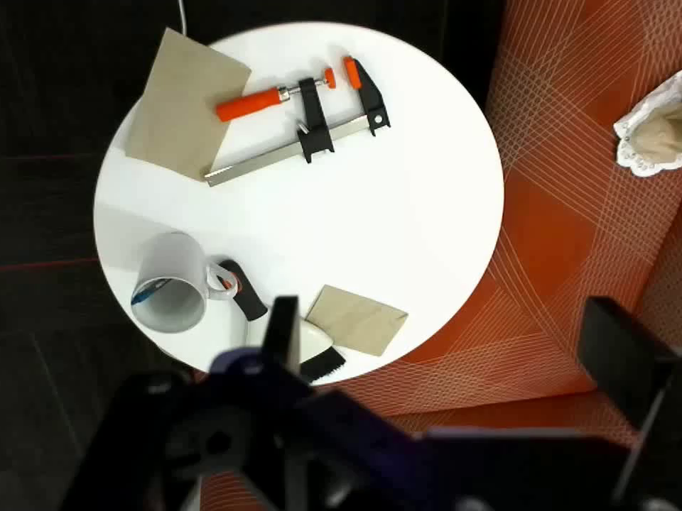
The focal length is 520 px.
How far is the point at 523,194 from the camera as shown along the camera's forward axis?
112.6 cm

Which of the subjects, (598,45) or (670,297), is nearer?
(598,45)

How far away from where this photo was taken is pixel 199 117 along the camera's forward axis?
65.5cm

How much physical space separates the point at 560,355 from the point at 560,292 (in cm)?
21.7

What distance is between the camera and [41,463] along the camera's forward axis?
183.0cm

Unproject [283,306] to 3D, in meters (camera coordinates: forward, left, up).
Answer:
(0.147, 0.016, -0.015)

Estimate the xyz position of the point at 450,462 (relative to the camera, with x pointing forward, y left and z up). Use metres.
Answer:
(0.080, -0.017, -0.032)

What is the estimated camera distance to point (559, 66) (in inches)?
39.29

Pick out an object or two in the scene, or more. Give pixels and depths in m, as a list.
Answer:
- mug [170,259]: 0.663 m
- pen [150,291]: 0.650 m

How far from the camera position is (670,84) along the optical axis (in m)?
1.03

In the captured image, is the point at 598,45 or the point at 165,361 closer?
the point at 598,45

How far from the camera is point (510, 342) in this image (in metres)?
1.33

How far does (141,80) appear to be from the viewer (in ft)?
4.13

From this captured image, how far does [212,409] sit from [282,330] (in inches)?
1.16

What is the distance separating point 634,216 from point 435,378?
0.61m

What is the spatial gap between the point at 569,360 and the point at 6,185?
1538 millimetres

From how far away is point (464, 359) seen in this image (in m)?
1.33

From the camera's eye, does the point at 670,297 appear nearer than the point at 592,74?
No
